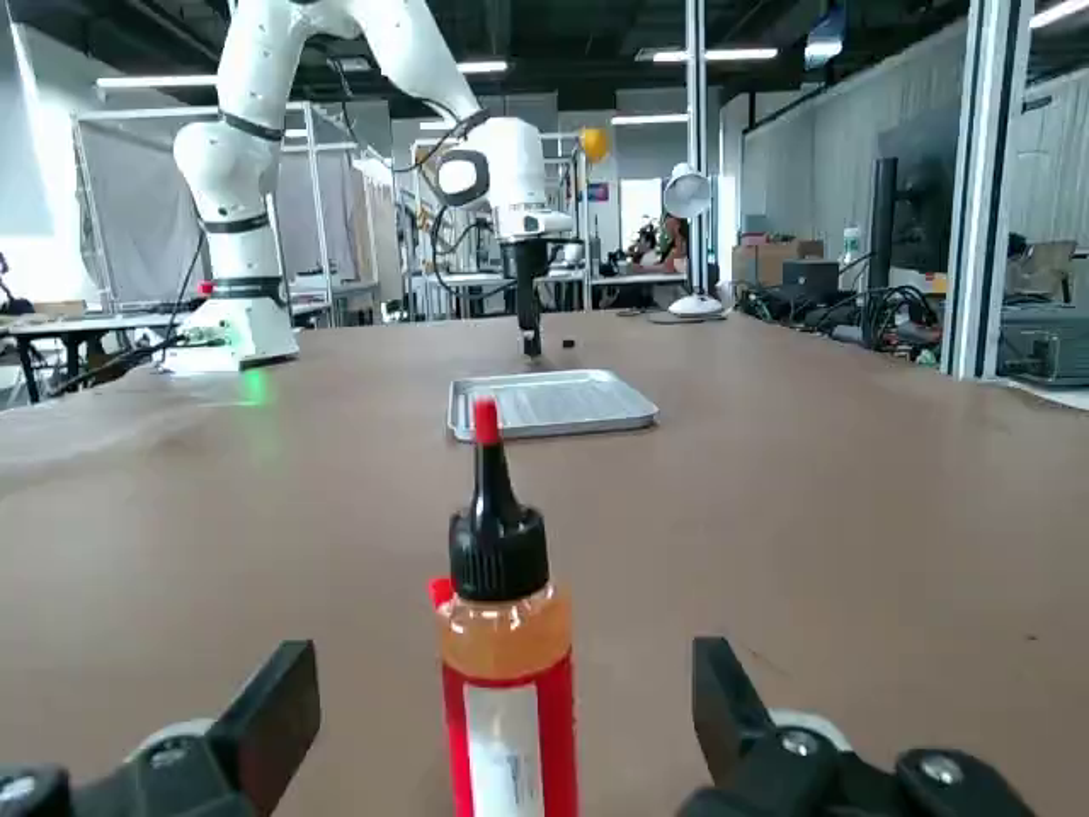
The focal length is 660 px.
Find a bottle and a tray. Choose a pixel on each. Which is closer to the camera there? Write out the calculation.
Bottle: pixel (504, 620), depth ~ 14.4 cm
Tray: pixel (581, 400), depth ~ 71.1 cm
Compare the depths: 14.4 < 71.1
Closer: bottle
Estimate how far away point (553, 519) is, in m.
0.409
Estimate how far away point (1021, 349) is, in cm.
74.5
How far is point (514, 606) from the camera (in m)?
0.146
